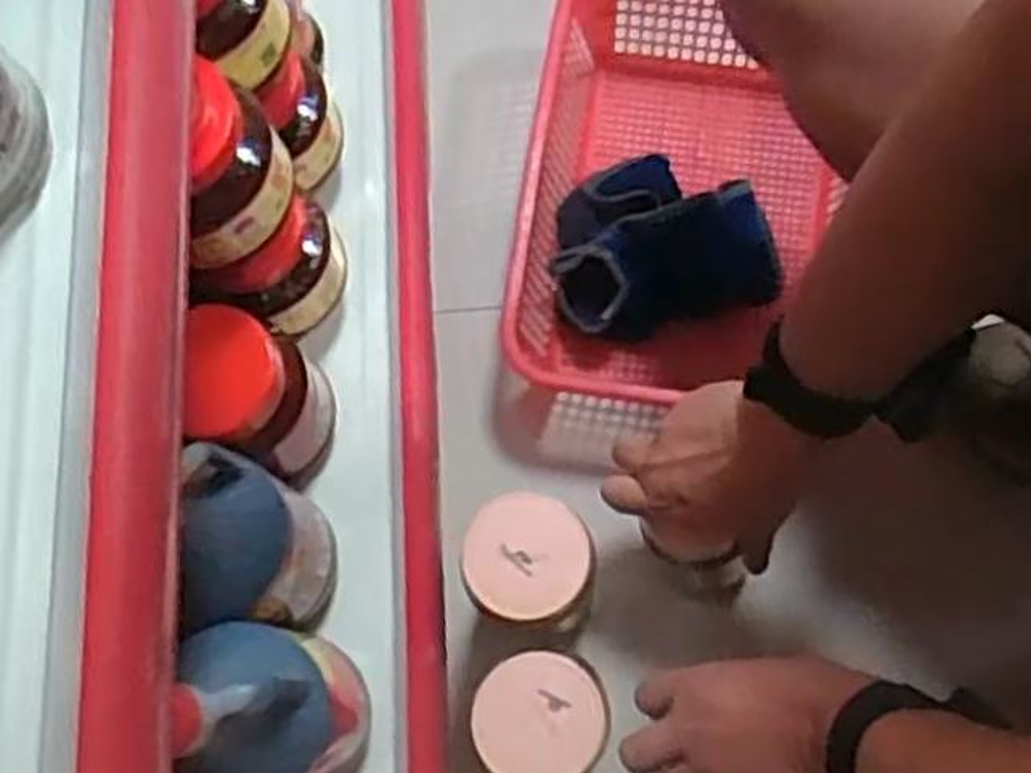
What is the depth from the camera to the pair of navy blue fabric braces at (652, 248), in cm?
84.0
